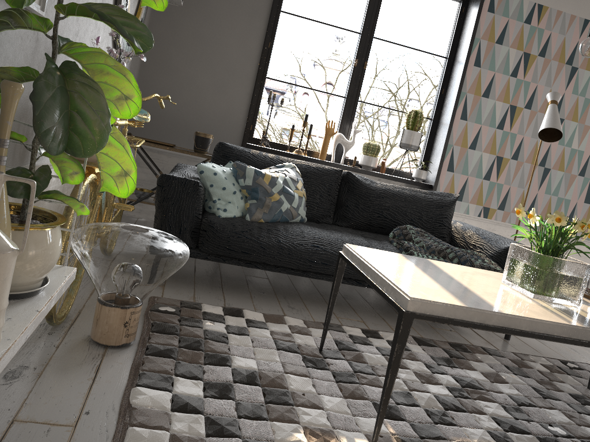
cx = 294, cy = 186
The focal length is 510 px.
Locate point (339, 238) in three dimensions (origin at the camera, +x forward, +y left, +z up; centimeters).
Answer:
(296, -26, -30)

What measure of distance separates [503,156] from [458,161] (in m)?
0.46

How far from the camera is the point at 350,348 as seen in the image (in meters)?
2.34

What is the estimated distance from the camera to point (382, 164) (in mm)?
4623

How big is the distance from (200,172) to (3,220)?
1.83 m

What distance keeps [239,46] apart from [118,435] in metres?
3.39

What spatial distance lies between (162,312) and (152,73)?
2435 millimetres

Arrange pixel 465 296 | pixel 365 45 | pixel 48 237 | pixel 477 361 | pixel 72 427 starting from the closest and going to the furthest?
1. pixel 48 237
2. pixel 72 427
3. pixel 465 296
4. pixel 477 361
5. pixel 365 45

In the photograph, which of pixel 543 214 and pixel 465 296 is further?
pixel 543 214

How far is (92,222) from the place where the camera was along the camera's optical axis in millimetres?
2027

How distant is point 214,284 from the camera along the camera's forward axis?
9.55 feet

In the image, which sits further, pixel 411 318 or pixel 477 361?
pixel 477 361

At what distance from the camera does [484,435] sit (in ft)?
5.95

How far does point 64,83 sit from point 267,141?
332 centimetres

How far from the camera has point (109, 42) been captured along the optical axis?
2.79 meters

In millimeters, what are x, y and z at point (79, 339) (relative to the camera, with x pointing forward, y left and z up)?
(1890, 800, -568)

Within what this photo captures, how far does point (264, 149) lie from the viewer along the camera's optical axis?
4.36 metres

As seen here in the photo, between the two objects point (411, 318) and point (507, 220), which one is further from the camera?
point (507, 220)

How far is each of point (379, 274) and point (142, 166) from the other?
2.90m

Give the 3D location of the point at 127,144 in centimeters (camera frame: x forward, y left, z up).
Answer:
(131, 43, 11)

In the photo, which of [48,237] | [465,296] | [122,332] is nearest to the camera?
[48,237]

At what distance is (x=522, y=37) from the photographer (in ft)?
15.3

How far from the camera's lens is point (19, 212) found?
129 cm
